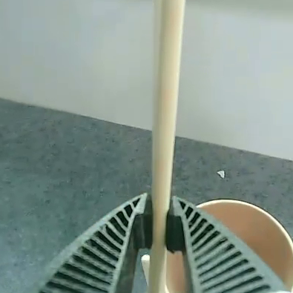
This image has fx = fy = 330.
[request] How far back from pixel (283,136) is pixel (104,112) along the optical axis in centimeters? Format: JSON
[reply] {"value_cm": 16}
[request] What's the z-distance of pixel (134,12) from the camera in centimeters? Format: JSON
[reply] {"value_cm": 39}
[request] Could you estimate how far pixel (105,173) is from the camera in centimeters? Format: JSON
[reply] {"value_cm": 52}
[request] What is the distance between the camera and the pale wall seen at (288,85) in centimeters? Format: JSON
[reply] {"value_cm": 36}
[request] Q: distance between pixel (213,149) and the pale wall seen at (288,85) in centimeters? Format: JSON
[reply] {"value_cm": 18}
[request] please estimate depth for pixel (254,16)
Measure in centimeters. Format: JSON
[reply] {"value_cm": 32}
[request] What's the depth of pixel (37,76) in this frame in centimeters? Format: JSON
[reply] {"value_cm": 56}
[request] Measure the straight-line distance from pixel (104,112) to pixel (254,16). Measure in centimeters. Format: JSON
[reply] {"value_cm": 31}
